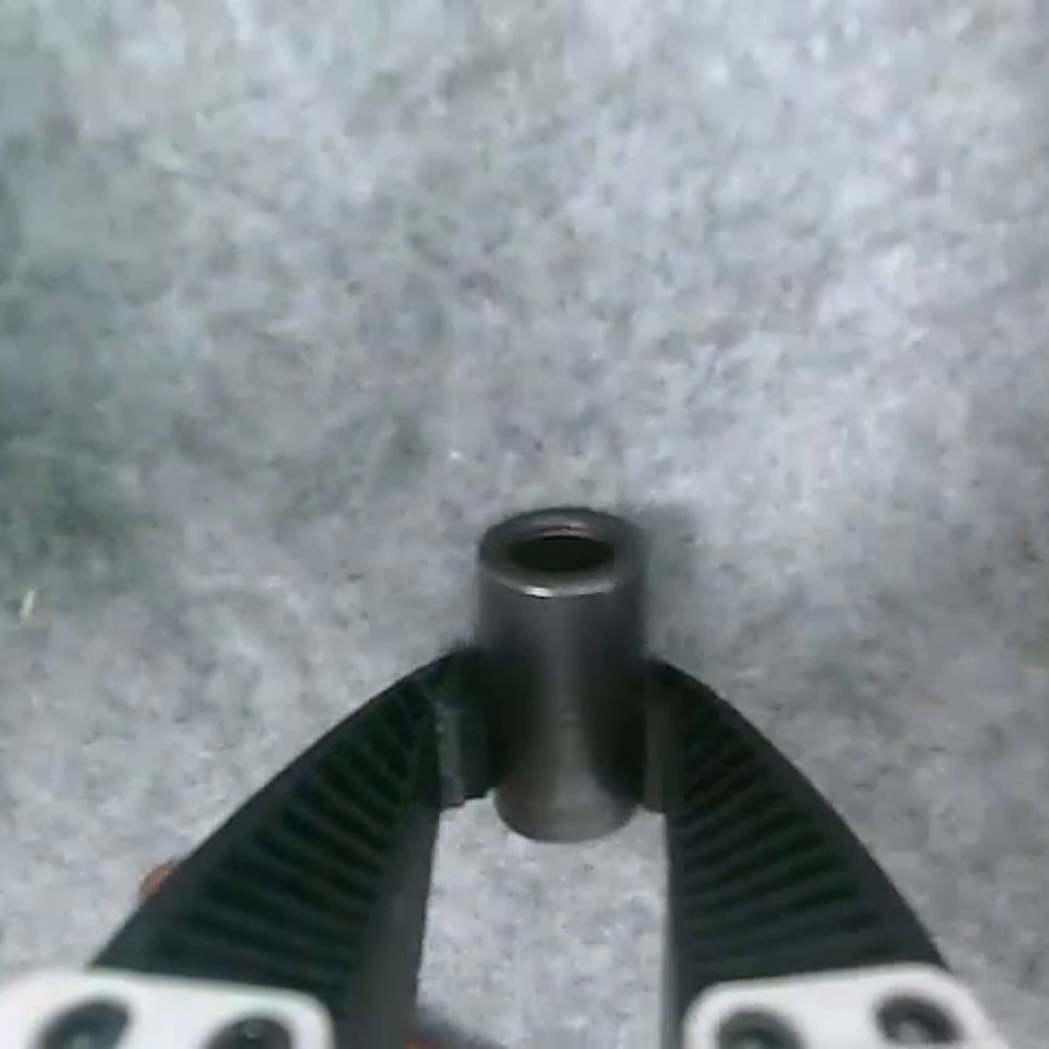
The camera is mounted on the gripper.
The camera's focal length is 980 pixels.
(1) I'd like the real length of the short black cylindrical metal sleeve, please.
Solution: 39 millimeters
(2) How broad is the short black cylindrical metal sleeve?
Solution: 18 millimeters
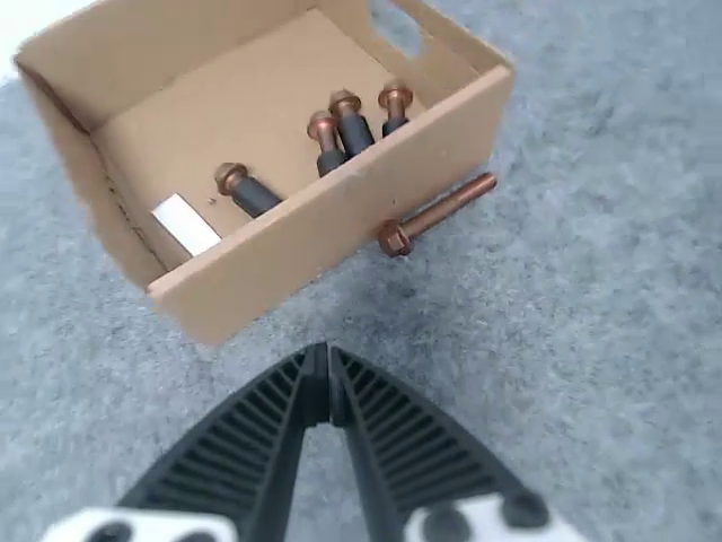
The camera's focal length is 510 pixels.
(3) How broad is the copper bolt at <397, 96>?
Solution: 19 millimeters
